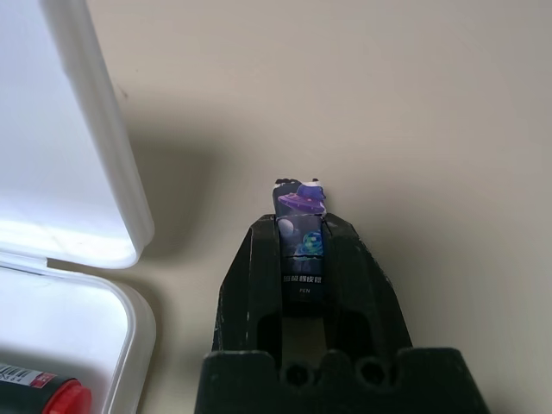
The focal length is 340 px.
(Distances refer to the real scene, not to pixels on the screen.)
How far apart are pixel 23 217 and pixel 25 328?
0.109ft

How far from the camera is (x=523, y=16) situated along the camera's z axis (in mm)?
154

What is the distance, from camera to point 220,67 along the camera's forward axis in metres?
0.141

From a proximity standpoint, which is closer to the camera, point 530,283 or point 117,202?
point 117,202

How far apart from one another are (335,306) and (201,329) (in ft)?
0.147

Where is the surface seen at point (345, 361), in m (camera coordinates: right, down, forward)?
(0.014, 0.029, 0.062)

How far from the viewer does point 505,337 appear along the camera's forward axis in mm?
105

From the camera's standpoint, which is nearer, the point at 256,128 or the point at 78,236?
the point at 78,236

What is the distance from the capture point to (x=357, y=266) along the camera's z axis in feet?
0.286

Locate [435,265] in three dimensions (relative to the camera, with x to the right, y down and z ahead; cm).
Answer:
(5.5, 2.0, 11.3)

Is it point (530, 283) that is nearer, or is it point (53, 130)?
point (53, 130)

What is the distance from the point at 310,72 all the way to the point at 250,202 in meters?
0.062

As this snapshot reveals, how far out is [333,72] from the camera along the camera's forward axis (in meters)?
0.140

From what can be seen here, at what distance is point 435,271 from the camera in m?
0.112

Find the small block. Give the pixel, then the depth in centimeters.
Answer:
(300, 241), 10.2 centimeters

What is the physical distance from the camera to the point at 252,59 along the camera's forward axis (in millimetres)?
143

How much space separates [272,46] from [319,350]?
121 millimetres

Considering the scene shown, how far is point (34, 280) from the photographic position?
0.103m
